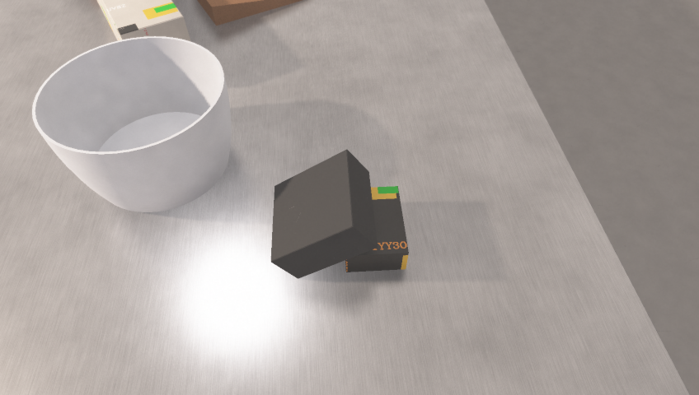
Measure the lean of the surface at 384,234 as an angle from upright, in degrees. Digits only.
90
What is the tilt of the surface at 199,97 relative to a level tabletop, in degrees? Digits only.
78
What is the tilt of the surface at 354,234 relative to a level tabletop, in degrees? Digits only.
90
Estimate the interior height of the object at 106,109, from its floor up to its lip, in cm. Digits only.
8
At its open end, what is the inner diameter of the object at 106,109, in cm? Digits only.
14
